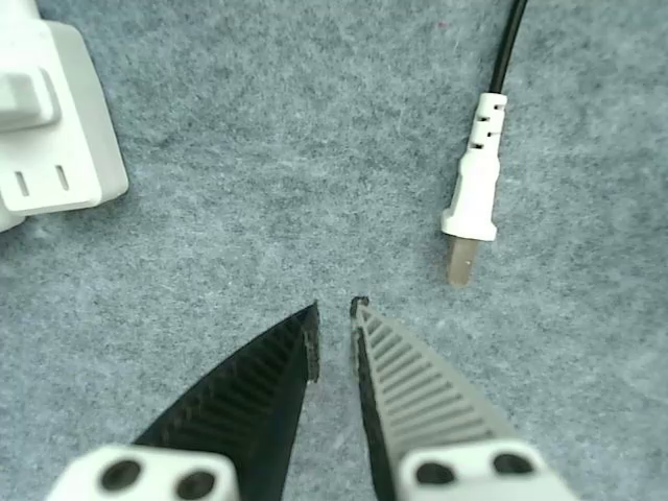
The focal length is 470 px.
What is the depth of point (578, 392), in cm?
17.0
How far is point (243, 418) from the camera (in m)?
0.090
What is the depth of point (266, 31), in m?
0.130
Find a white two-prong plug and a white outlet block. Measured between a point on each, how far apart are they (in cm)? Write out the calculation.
White two-prong plug: pixel (475, 188), depth ≈ 12.6 cm
White outlet block: pixel (52, 125), depth ≈ 12.3 cm
Difference across the image ≈ 11.2 cm
Depth difference = 12.6 - 12.3 = 0.3 cm
Straight-line distance = sqrt(difference across the image^2 + depth difference^2) = sqrt(11.2^2 + 0.3^2) = 11.2 cm
